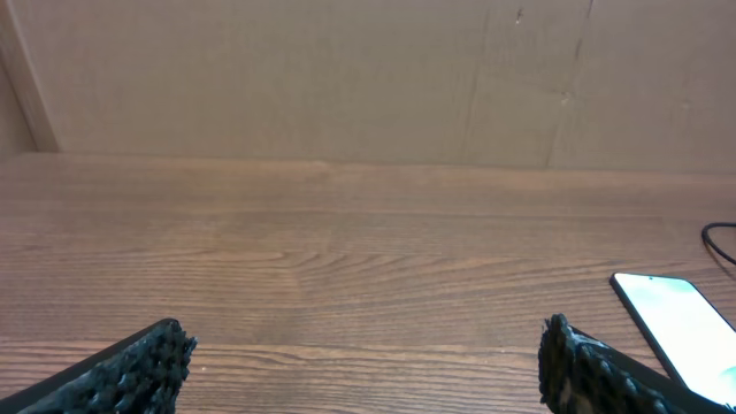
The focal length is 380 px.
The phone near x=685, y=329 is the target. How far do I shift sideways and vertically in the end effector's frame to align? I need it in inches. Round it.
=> 11 right and 6 down
